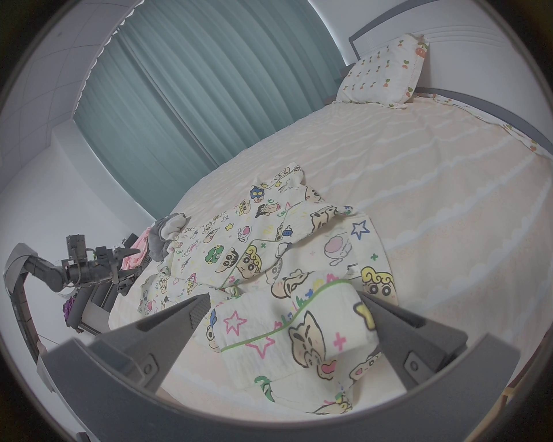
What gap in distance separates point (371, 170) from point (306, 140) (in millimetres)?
356

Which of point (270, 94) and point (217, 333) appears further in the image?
point (270, 94)

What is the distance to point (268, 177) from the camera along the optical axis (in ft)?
1.464

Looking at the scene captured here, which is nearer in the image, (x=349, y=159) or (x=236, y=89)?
(x=349, y=159)

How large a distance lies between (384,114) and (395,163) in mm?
337

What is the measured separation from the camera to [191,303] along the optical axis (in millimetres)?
71

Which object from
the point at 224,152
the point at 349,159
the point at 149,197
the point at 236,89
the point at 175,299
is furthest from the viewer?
the point at 149,197

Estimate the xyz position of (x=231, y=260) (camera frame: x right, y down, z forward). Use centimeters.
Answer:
(-7.9, 7.0, 25.5)

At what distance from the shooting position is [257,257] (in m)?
0.219

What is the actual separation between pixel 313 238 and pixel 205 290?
0.629 feet

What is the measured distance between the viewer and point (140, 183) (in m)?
1.721

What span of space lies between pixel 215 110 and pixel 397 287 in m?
1.746

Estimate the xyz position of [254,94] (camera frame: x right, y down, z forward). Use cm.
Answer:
(-20.4, -117.9, 112.4)

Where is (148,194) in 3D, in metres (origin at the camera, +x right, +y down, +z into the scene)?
(-1.980, -0.417, 1.859)

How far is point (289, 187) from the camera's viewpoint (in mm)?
280

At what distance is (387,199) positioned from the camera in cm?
18.2

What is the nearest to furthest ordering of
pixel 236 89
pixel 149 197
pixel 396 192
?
pixel 396 192 → pixel 236 89 → pixel 149 197

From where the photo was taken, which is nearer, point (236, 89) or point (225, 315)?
point (225, 315)

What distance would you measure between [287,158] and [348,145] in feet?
0.687

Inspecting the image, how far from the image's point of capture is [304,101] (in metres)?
1.174

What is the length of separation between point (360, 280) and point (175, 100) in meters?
1.960

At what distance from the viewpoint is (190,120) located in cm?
123.8

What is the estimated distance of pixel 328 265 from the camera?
0.168 meters
